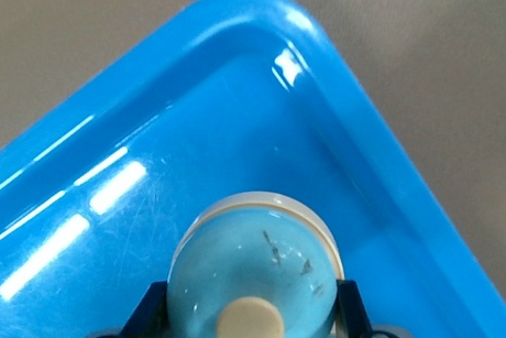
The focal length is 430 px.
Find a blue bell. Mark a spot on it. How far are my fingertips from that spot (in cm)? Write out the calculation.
Where the fingertips would meet: at (252, 300), depth: about 16.4 cm
Blue bell: at (250, 304), depth: about 12.4 cm
Ahead = object depth - fingertip depth = 12.4 - 16.4 = -4.0 cm
Right of the fingertips: about 0.2 cm
Down from the fingertips: about -1.3 cm
Total distance = sqrt(ahead^2 + right^2 + down^2) = sqrt((-4.0)^2 + 0.2^2 + (-1.3)^2) = 4.2 cm
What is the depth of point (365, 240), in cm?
20.6
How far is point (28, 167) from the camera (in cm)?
17.1
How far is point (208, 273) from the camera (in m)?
0.131
